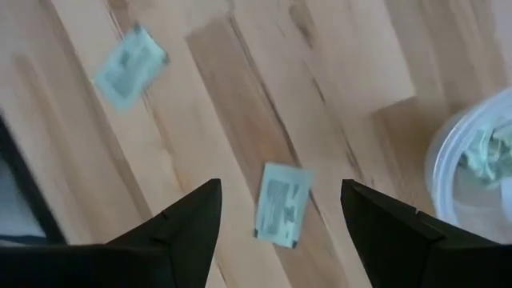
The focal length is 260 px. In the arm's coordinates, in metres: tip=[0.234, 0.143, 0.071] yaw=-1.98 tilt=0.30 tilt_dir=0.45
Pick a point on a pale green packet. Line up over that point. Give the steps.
Pale green packet: pixel (286, 182)
Spot straight below the gripper: (301, 153)
Error right in the image ≈ -0.009 m
Error up in the image ≈ -0.021 m
Image right, in the arm's axes = (cos(yaw), sin(yaw)) = (cos(-1.98), sin(-1.98)) = (-0.398, -0.917)
Image up, in the arm's axes = (-sin(yaw), cos(yaw)) = (0.917, -0.398)
Move = error right * image right + error up * image up = -0.009 * (-0.398, -0.917) + (-0.021) * (0.917, -0.398) = (-0.016, 0.017) m
Target = tip + move = (0.234, 0.143) + (-0.016, 0.017) = (0.218, 0.160) m
Distance to move = sqrt((-0.016)^2 + 0.017^2) = 0.023 m
Lined up before moving (within 0.02 m)? 0.023 >= 0.02, so no
